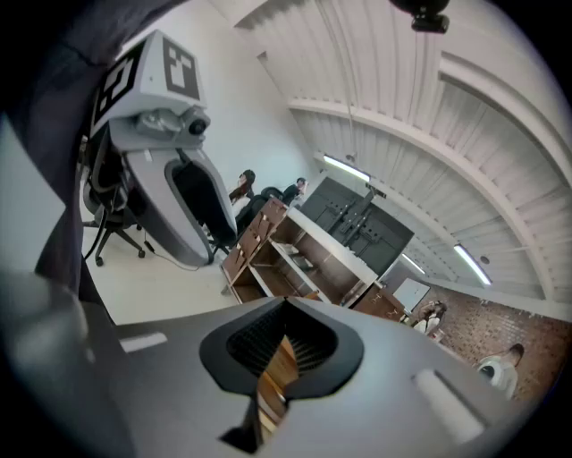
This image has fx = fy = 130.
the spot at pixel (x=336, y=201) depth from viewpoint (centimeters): 145.9
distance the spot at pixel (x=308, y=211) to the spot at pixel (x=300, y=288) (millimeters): 875
